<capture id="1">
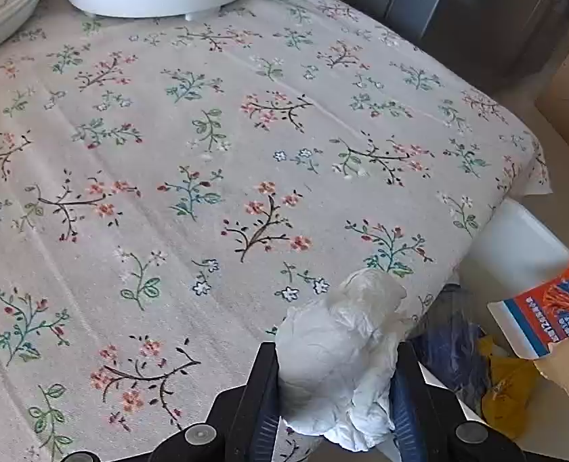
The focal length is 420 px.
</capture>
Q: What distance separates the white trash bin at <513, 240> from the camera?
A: 0.387 meters
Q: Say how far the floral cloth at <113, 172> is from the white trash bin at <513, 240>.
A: 0.378 meters
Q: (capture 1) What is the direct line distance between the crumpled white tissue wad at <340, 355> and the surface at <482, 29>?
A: 0.730 meters
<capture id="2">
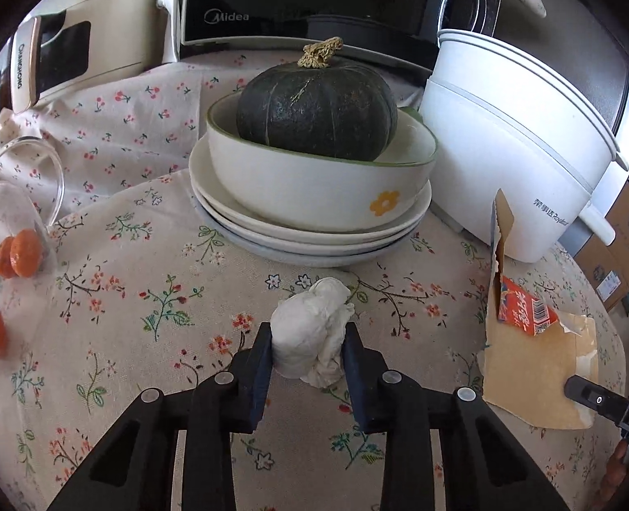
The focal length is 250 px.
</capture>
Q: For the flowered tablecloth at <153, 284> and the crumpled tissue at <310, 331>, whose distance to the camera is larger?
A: the flowered tablecloth
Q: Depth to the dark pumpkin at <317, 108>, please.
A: 0.103 meters
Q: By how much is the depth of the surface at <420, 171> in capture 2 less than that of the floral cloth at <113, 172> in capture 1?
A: 0.140 meters
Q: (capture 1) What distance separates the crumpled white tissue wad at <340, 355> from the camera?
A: 0.107 meters
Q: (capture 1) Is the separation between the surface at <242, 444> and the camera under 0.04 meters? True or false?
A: false
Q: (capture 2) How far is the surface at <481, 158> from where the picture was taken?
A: 0.155 meters
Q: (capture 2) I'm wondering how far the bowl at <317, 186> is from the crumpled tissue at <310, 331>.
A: 0.061 meters
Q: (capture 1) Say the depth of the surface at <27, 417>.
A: 0.162 meters
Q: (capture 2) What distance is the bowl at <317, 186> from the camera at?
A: 0.104 meters
